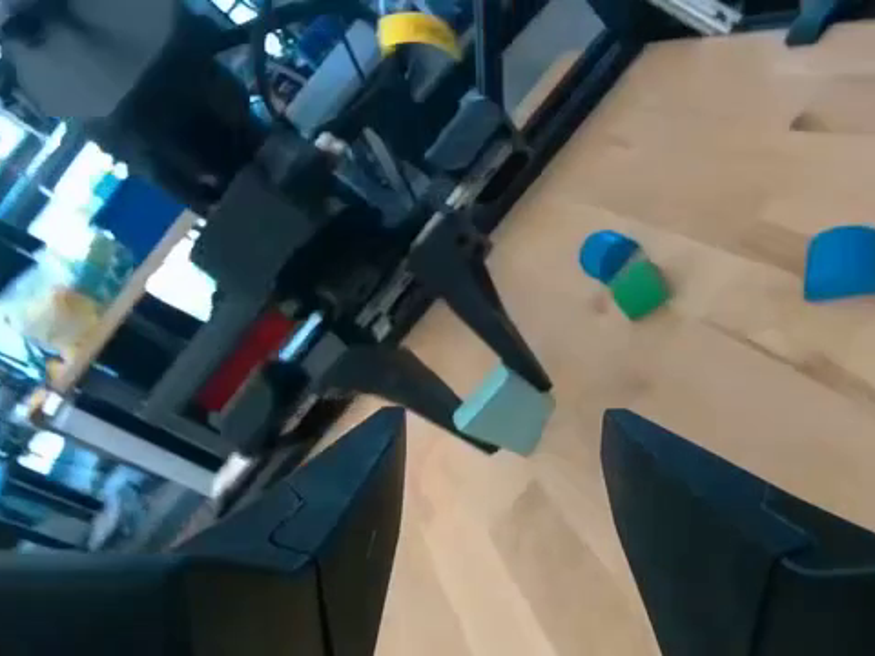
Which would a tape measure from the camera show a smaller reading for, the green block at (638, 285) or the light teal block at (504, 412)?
the light teal block
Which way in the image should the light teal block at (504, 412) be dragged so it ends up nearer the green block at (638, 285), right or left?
right
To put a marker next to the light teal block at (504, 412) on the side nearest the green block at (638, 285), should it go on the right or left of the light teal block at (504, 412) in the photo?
right
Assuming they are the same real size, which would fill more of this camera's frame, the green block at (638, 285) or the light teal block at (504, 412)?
the light teal block
